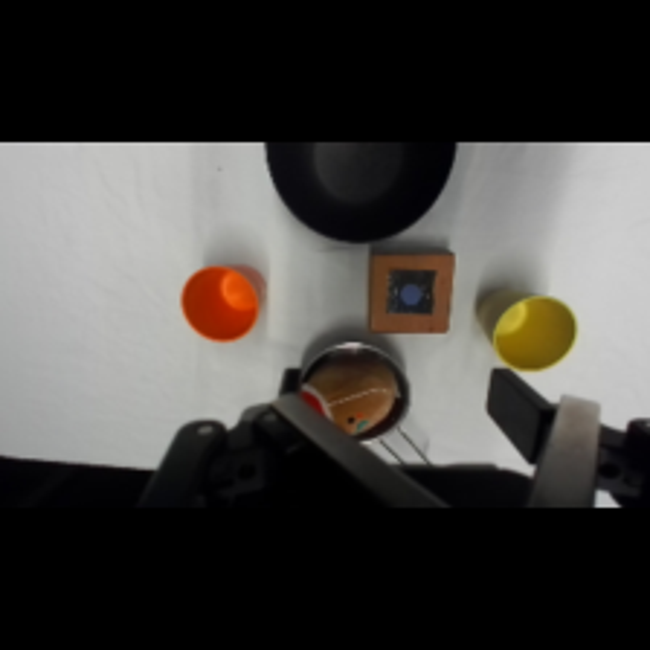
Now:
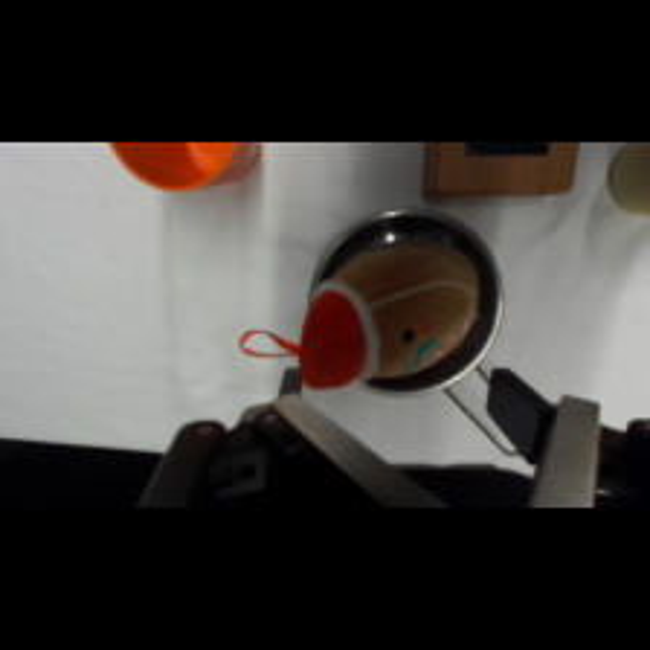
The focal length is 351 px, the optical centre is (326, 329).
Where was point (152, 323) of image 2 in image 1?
[193, 392]
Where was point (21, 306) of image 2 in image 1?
[105, 379]
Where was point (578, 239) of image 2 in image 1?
[462, 348]
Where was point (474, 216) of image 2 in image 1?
[399, 333]
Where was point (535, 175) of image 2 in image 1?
[426, 324]
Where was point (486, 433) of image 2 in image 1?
hidden
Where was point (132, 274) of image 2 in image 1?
[181, 361]
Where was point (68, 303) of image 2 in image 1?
[137, 378]
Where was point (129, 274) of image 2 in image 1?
[179, 361]
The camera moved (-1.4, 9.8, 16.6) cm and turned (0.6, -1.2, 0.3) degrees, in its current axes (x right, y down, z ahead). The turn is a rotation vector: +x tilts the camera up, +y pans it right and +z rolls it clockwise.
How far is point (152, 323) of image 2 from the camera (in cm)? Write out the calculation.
Match in image 1: (193, 392)
Lens distortion: small
With the camera's turn undone = (193, 392) rotated by (-0.6, 1.2, -0.3) degrees = (201, 396)
Parallax in y = 396 - 323 = 73 px
Pixels from centre = 396 - 329 = 67 px
Depth = (focal length · move down - pixels from centre · move ahead) / parallax = (351 · 9.8 - 67 · 16.6) / 73 = (3439.8 - 1112.2) / 73 = 2327.6 / 73 = 31.9 cm
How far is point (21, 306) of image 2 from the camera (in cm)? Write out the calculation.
Match in image 1: (105, 379)
Lens distortion: small
With the camera's turn undone = (105, 379) rotated by (-0.6, 1.2, -0.3) degrees = (115, 383)
Parallax in x = 115 - 21 = 94 px
Pixels from centre = 115 - 326 = -211 px
Depth = (focal length · move right - pixels from centre · move ahead) / parallax = (351 · (-1.4) - (-211) · 16.6) / 94 = (-491.4 - (-3502.6)) / 94 = 3011.2 / 94 = 32.0 cm
